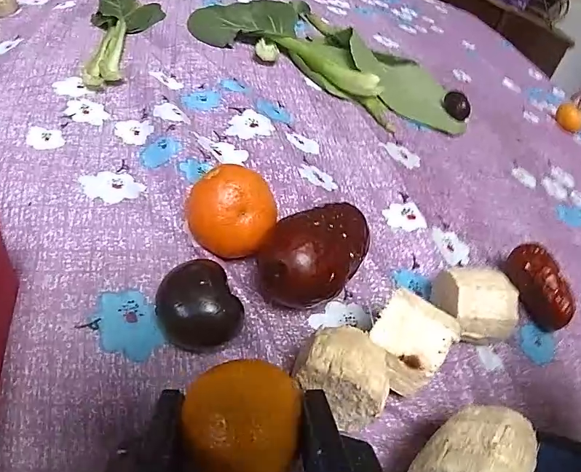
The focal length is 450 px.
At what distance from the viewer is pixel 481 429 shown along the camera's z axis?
10.9cm

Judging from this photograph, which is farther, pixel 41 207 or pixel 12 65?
pixel 12 65

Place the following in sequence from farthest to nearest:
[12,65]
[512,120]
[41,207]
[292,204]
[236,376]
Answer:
[512,120] → [12,65] → [292,204] → [41,207] → [236,376]

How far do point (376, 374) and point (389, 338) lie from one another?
1.3cm

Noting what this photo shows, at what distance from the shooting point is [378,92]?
273mm

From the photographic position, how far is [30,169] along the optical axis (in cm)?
17.1

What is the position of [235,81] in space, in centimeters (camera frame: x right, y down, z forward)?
(-3.1, -9.3, 25.7)

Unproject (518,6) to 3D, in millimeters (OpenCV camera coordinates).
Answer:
(791, -798, 1249)

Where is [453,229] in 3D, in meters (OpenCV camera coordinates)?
(0.085, -0.005, 0.222)

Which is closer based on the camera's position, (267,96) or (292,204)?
(292,204)

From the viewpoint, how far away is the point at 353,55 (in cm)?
29.5

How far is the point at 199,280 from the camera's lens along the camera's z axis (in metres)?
0.133

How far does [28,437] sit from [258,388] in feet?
0.232

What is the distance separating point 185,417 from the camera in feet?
0.321

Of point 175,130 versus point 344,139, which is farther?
point 344,139

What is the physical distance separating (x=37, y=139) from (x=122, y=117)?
4.5cm

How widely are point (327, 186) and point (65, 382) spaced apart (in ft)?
0.460

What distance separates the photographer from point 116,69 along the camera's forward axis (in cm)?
23.6

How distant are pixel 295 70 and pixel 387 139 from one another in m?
0.083

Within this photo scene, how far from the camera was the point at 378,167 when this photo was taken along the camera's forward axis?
0.768 feet

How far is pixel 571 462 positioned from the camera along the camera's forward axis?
0.351 feet

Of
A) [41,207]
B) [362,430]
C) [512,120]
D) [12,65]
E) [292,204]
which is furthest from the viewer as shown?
[512,120]

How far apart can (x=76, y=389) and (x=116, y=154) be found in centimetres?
11.3
